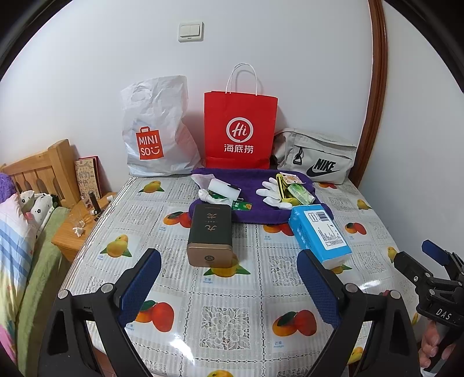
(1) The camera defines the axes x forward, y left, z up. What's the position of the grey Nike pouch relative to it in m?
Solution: (0.568, -0.317, 0.153)
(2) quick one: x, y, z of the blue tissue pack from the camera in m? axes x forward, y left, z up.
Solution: (0.339, -0.195, -0.066)
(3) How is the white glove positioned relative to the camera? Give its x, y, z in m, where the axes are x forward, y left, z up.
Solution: (0.495, -0.120, 0.027)
